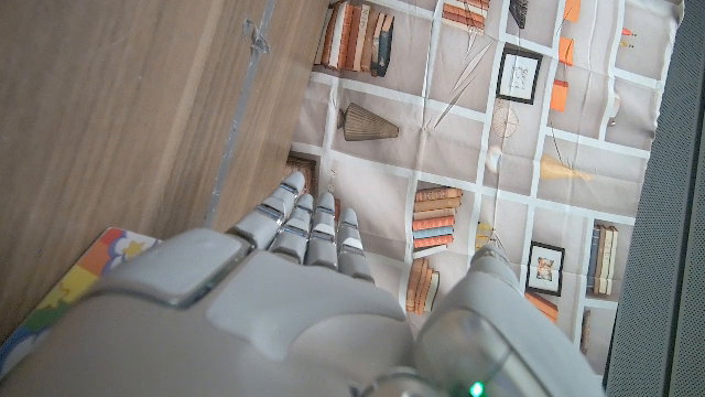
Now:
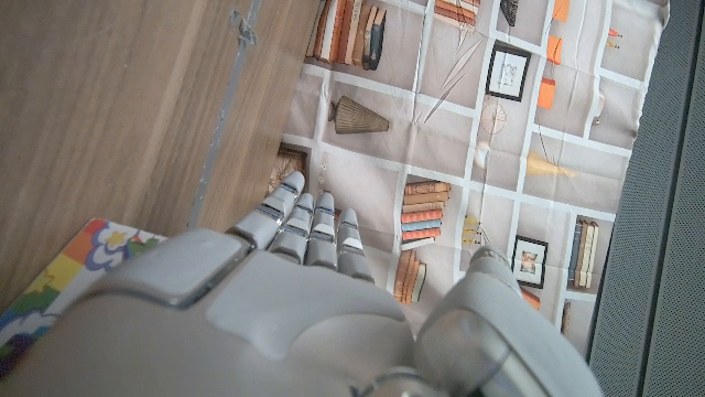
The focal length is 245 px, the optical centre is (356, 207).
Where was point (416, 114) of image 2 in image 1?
[426, 119]
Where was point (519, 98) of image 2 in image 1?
[531, 101]
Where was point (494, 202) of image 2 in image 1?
[507, 207]
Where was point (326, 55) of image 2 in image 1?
[334, 63]
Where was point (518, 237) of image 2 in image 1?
[533, 243]
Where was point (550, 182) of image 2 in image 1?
[565, 186]
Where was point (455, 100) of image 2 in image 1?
[465, 105]
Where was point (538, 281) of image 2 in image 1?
[555, 288]
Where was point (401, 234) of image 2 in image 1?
[413, 242]
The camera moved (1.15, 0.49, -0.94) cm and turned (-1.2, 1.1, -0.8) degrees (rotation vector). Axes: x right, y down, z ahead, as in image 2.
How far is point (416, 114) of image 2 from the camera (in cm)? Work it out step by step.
Same point in image 1: (426, 119)
Lens distortion: small
Without the rotation = (426, 119) rotated by (1.2, -1.1, 0.8) degrees = (423, 115)
Disparity in x = 423 - 416 = 7 px, too small to triangulate
Depth ≈ 55.6 cm
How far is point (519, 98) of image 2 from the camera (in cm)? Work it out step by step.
Same point in image 1: (531, 101)
Lens distortion: small, but non-square pixels can throw off triangulation
Depth ≈ 58.7 cm
